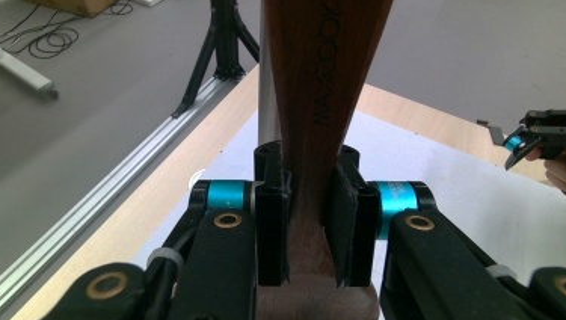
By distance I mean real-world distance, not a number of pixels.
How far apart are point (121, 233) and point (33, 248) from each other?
83.9cm

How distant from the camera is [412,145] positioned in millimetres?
535

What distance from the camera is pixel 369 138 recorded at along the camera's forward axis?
53.7cm

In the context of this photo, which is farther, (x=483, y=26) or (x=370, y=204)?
(x=483, y=26)

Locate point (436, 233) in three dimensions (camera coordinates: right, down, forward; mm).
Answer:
(31, 15, 68)

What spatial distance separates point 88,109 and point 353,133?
1277mm

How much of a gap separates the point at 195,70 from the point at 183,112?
0.619 ft

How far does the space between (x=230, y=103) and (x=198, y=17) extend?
152.4 centimetres

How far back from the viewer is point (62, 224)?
3.447 feet

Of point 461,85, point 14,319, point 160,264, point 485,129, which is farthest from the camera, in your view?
point 461,85

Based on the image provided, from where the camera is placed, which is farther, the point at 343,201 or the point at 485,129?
the point at 485,129

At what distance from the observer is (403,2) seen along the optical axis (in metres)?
2.101

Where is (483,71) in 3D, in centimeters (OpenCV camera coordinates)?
(103.2, -45.5, 170.2)

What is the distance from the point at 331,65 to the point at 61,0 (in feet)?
7.551

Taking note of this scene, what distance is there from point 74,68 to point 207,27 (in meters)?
0.711

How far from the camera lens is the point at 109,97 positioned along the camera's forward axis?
1.424 m

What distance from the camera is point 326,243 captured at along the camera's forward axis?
4.03 inches

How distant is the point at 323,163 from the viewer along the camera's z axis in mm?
89

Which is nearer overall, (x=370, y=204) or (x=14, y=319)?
(x=370, y=204)

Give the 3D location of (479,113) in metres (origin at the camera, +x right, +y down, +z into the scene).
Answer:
(0.888, -0.209, 1.502)

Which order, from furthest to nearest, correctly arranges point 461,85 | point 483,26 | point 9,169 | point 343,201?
1. point 483,26
2. point 461,85
3. point 9,169
4. point 343,201

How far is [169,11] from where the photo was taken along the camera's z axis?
1.880m

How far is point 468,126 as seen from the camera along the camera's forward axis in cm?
59.0
